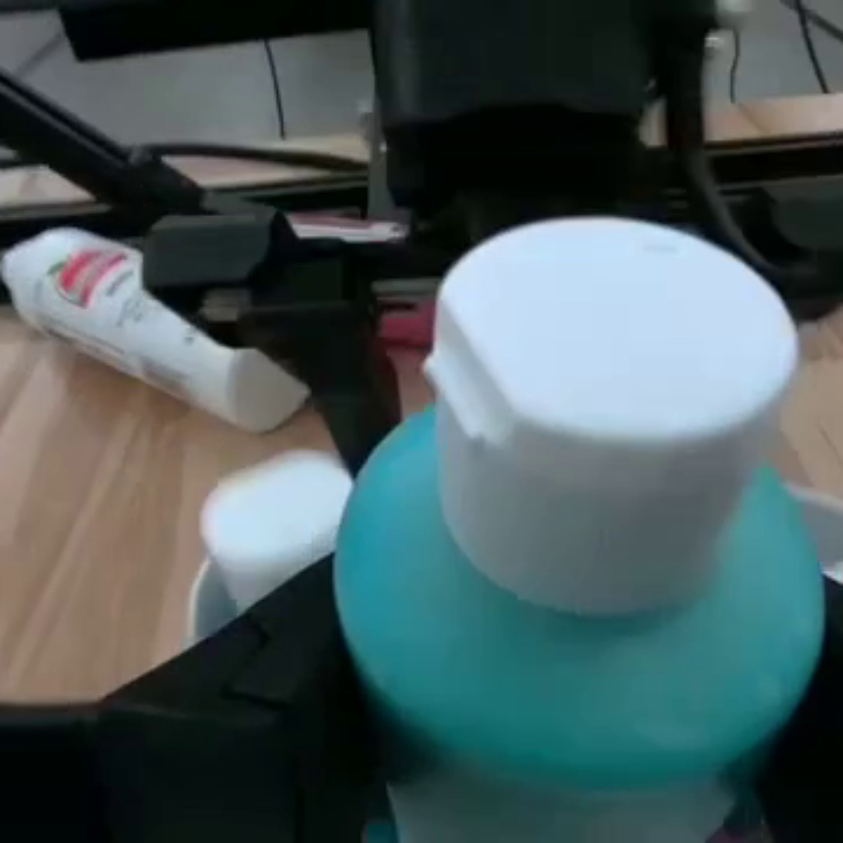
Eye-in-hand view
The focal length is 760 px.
[request] Is the separation between the teal bottle seen at <579, 574> and the tool tip below 32 millimetres? Return a boolean.
[reply] False
